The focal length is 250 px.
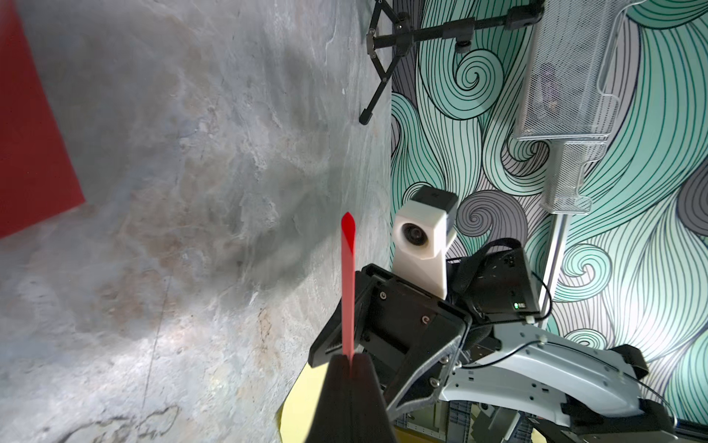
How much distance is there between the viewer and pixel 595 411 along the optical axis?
32.9 cm

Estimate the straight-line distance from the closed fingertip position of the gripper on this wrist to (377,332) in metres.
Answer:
0.159

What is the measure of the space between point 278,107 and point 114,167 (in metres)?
0.134

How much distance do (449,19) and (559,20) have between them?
0.220 m

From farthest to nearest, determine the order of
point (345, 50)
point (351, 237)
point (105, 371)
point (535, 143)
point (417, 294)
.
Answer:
point (535, 143) > point (345, 50) > point (417, 294) > point (105, 371) > point (351, 237)

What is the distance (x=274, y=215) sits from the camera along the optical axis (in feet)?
0.731

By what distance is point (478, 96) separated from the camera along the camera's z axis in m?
0.609

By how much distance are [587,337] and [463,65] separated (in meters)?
0.761

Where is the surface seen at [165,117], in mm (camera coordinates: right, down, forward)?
(-100, -55, 135)

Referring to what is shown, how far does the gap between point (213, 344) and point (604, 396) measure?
457mm

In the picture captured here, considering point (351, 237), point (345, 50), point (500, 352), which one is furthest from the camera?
point (345, 50)

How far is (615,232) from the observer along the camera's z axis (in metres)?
0.595

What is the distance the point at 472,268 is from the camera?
27.2 cm

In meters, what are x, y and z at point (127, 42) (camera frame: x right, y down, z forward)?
(-0.105, -0.082, 0.118)

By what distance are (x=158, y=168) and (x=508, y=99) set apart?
71.1 cm

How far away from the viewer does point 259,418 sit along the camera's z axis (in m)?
0.222

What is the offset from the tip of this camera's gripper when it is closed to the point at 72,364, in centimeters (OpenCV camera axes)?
(-11.7, 0.4, 0.9)

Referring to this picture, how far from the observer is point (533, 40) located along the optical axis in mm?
481

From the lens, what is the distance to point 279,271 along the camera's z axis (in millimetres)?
236

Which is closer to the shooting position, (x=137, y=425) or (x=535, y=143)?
(x=137, y=425)

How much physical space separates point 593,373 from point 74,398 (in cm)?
49.8

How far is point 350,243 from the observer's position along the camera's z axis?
94mm

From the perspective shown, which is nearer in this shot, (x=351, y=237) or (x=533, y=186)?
(x=351, y=237)

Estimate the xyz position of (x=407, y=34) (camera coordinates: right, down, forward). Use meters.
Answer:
(0.084, -0.260, 0.359)

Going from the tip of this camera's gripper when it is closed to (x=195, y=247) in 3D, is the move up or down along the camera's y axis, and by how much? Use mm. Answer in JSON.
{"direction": "up", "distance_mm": 38}

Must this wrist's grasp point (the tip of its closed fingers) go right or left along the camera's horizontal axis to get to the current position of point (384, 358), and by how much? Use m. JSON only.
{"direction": "right", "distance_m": 0.033}

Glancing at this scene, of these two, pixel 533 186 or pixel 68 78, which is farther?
pixel 533 186
